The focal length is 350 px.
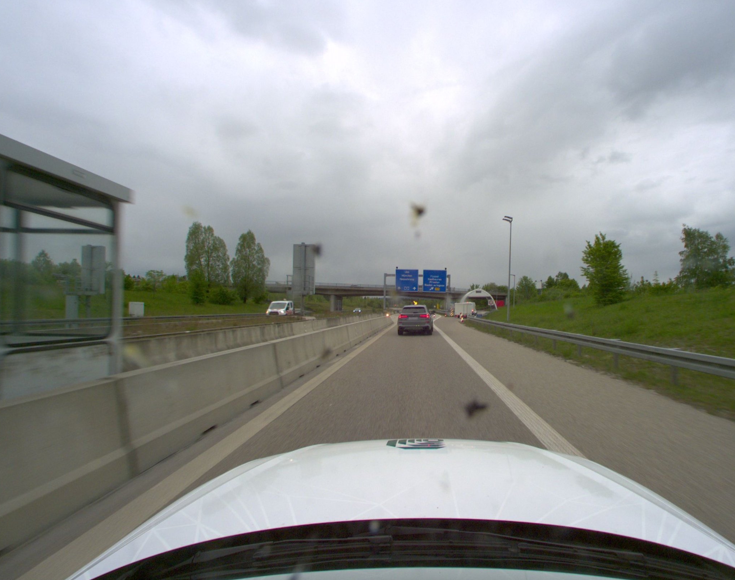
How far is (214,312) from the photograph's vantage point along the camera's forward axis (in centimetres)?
5015

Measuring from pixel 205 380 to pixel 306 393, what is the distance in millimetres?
2148

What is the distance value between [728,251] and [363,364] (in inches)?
2266

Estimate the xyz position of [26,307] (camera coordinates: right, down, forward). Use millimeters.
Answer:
(-3690, 207, 4320)

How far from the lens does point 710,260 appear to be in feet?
131

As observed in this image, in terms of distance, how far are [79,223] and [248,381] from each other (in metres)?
3.02

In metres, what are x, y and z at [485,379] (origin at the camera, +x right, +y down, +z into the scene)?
(2.54, 1.89, 7.09)

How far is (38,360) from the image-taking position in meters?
3.30

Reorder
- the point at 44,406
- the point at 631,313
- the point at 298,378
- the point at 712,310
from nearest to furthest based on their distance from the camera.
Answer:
1. the point at 44,406
2. the point at 298,378
3. the point at 712,310
4. the point at 631,313

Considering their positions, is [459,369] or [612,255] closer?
[459,369]

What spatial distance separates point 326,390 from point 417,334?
583 inches

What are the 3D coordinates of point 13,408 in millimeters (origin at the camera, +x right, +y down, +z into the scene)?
(-2364, 802, 2649)

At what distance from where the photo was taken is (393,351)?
494 inches

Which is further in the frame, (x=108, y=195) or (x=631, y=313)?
(x=631, y=313)

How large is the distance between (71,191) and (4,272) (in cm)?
96

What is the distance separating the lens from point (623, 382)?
6.48 m

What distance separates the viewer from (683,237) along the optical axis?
4289 centimetres

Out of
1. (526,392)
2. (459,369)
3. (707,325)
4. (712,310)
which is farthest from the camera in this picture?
(712,310)

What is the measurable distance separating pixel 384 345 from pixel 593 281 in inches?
806

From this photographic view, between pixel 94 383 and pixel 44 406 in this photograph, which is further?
pixel 94 383

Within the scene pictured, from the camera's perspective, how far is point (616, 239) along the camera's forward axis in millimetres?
27303

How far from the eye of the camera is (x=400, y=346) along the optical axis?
1413 centimetres

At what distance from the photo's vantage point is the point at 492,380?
22.6ft
